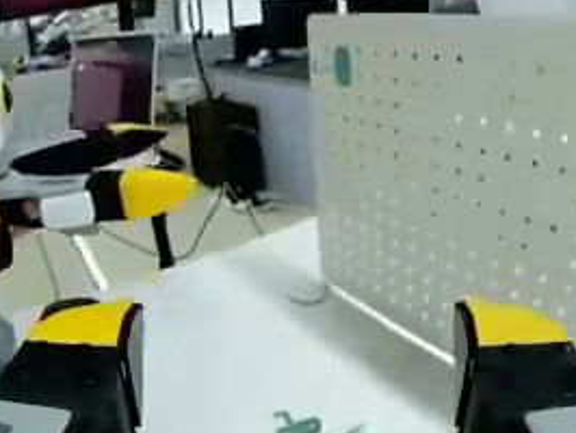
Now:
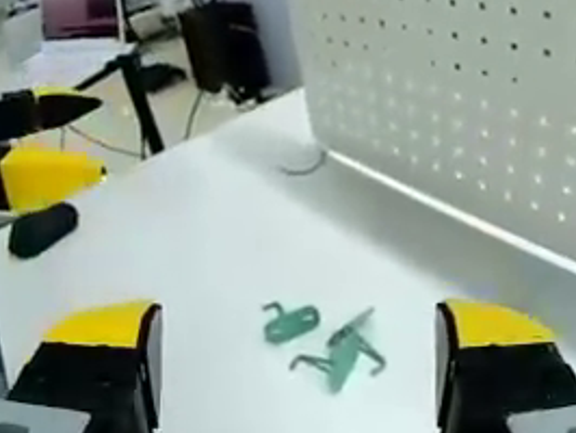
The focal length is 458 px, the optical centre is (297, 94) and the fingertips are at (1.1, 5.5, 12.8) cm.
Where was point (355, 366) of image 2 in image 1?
out of view
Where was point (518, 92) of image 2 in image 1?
[502, 247]
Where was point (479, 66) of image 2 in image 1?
[473, 222]
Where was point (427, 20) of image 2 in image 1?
[433, 188]
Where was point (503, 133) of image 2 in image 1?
[485, 278]
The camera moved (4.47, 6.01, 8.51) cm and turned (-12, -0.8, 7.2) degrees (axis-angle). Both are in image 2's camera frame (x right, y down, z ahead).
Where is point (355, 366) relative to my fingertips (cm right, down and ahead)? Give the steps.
In image 1: out of view, so can't triangulate
Estimated depth: about 27.8 cm
Right of the camera: about 4.0 cm
Down from the camera: about 19.1 cm
From the fingertips = (right, down, depth) - fingertips = (4.0, 19.1, 27.8) - (1.1, 5.5, 12.8) = (2.9, 13.6, 15.0) cm
Between the fingers? no
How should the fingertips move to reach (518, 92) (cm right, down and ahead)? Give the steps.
In image 1: (502, 247)
Lens distortion: too large to triangulate
Estimated depth: about 30.1 cm
Right of the camera: about 15.8 cm
Down from the camera: about -0.2 cm
From the fingertips = (right, down, depth) - fingertips = (15.8, -0.2, 30.1) - (1.1, 5.5, 12.8) = (14.7, -5.7, 17.3) cm
Between the fingers? no
